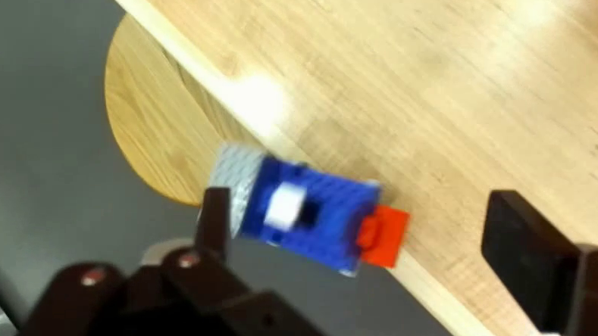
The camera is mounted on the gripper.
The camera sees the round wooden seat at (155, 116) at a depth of 82.1 cm.
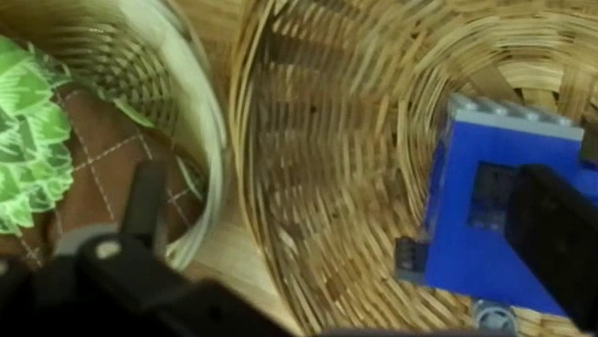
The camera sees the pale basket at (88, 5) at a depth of 24.2 cm.
